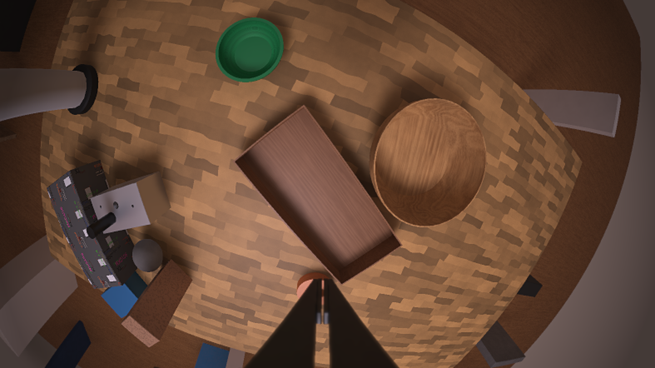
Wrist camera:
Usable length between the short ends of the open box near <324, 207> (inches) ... 9.3 inches
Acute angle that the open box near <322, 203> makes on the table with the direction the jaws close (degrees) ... 53°
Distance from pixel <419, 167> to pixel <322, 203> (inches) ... 6.2 inches
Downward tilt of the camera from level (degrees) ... 74°
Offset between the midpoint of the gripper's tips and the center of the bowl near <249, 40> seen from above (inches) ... 7.6 inches
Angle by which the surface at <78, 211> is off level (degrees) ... 1°
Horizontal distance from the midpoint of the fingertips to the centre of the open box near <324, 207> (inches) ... 1.4 inches
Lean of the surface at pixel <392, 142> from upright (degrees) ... 90°
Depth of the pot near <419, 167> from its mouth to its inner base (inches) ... 2.7 inches
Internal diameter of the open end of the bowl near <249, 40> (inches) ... 3.1 inches
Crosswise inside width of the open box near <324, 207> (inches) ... 4.3 inches
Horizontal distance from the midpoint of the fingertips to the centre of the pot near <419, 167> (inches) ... 6.1 inches
